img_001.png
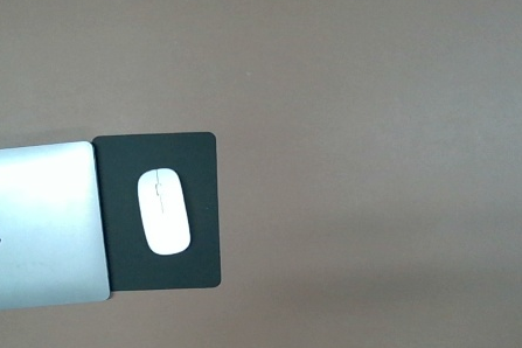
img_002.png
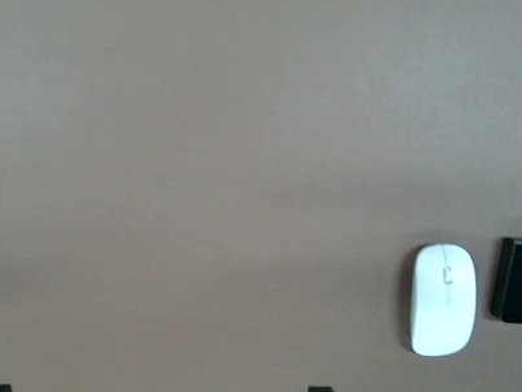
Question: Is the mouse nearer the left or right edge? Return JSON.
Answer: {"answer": "right"}

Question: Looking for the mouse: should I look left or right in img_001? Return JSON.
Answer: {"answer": "left"}

